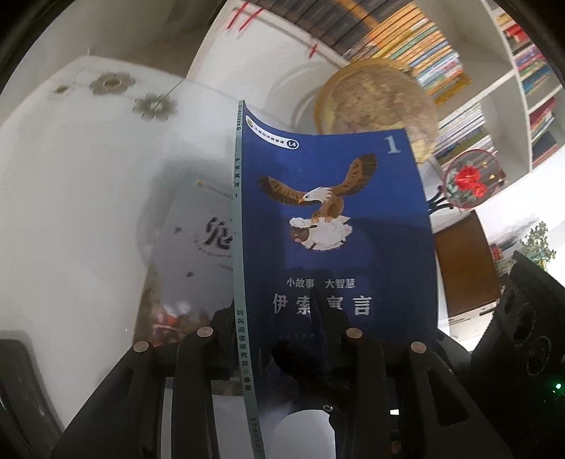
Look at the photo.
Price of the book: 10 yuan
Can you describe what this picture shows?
A black gripper holds up a dark blue book with an eagle on its cover above a white surface, with another book lying behind it and shelves of books in the background.

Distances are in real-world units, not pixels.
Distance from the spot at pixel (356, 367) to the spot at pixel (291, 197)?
4.8 inches

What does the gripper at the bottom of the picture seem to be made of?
It seems to be made of black plastic or metal parts held together with screws.

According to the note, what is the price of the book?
10 yuan

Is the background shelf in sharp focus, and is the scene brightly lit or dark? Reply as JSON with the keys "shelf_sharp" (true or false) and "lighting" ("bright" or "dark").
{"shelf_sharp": false, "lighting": "bright"}

